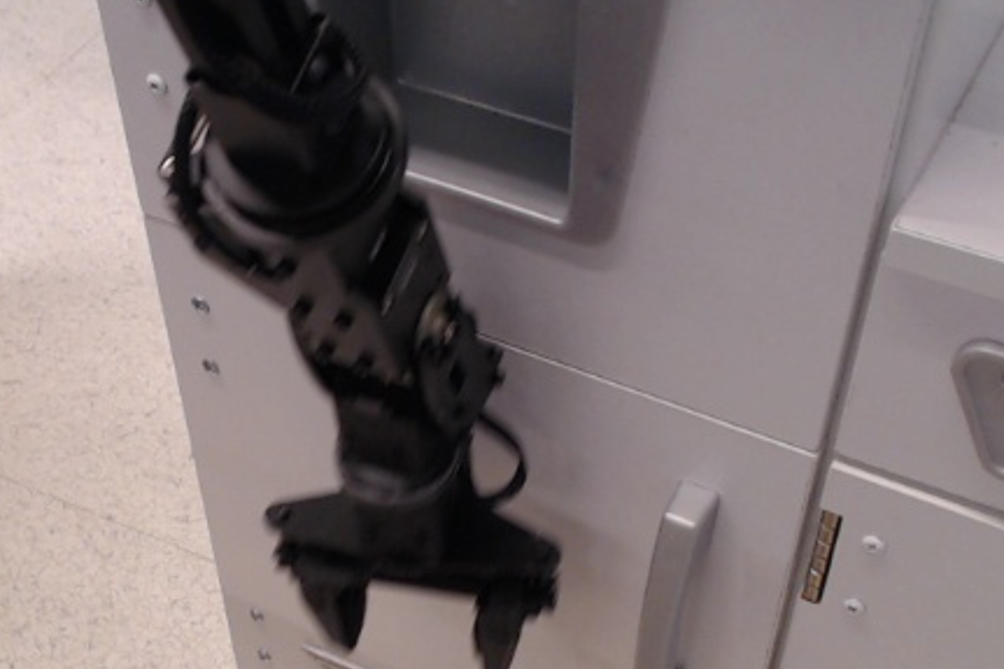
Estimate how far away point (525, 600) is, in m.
0.49
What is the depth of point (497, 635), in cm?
49.5
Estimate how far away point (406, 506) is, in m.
0.44
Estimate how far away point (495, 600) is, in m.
0.48
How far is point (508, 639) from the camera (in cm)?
49.5
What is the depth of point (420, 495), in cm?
43.7
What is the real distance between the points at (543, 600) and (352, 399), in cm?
11.4
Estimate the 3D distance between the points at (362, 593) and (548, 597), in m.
0.09
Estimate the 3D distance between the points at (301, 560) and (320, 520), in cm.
1.8
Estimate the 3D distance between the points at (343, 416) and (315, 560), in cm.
8.8
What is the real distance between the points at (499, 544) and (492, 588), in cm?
1.9
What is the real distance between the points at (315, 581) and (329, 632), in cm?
3.7
